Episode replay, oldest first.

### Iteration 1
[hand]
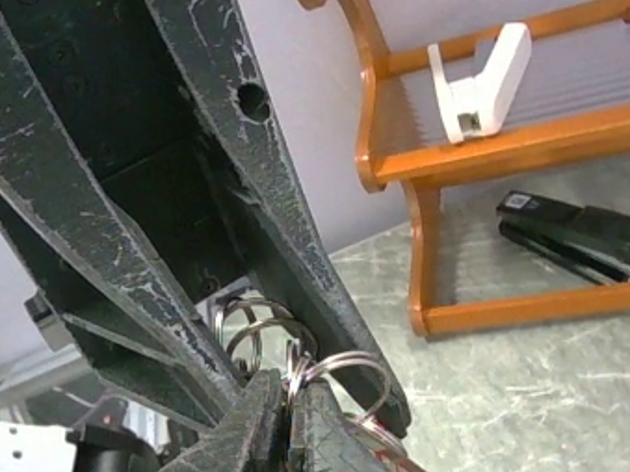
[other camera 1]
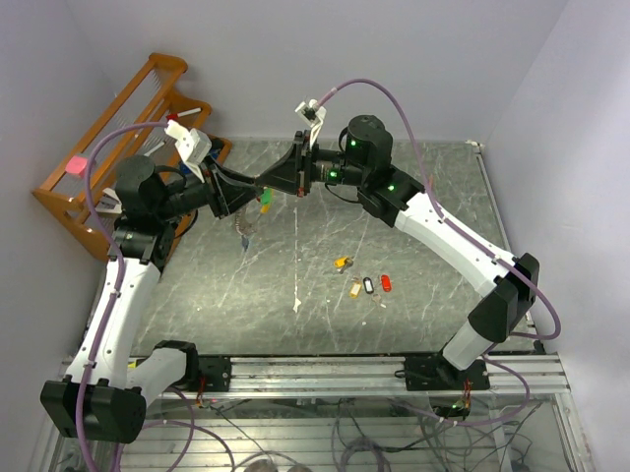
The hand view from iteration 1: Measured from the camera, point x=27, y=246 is 17.7 centimetres away.
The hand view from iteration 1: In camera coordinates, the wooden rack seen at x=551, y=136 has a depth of 49.3 centimetres.

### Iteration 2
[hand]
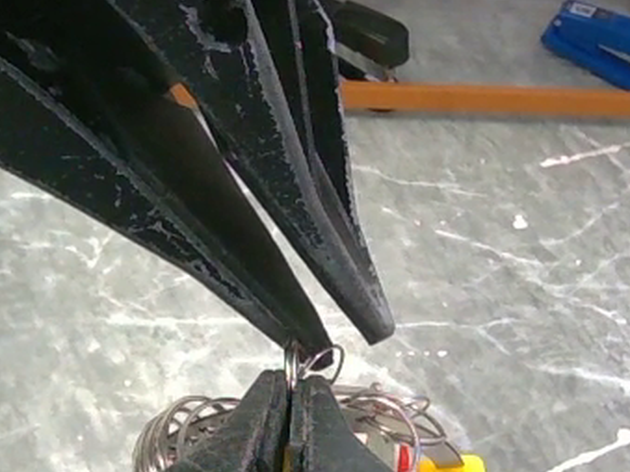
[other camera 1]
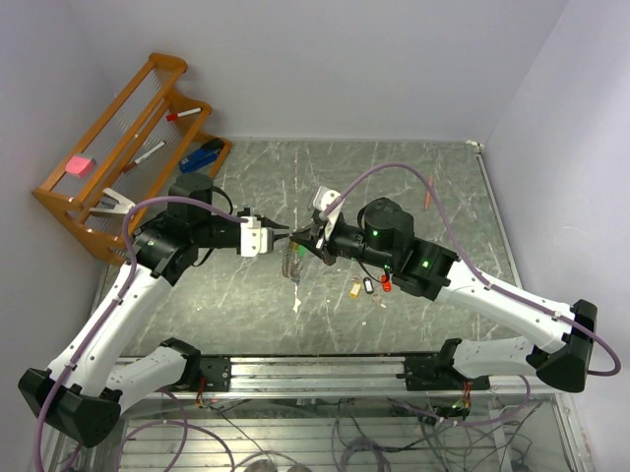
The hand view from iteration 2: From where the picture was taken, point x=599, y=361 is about 51.0 centimetres away.
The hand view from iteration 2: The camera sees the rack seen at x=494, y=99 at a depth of 60.7 centimetres.
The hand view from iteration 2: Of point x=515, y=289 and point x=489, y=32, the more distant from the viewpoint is point x=489, y=32.
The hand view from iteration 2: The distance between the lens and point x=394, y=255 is 53.9 centimetres.
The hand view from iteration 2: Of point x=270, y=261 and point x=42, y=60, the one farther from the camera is point x=270, y=261.
